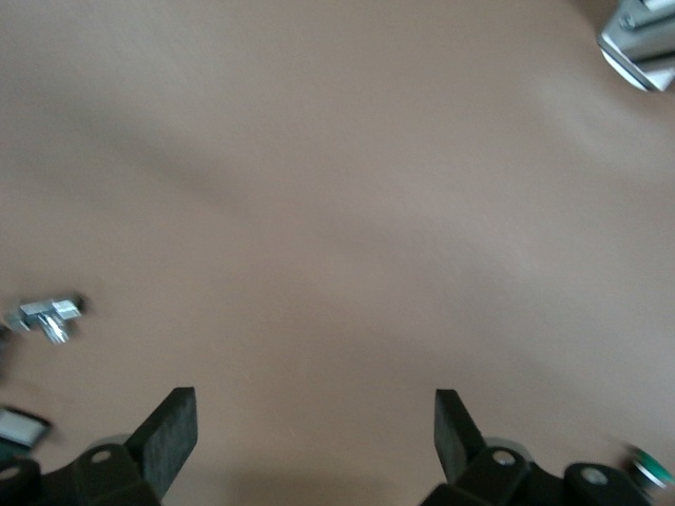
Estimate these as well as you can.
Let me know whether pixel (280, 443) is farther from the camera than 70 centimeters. no
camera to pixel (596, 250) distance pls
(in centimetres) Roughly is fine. 42 centimeters
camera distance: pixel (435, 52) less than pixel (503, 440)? yes
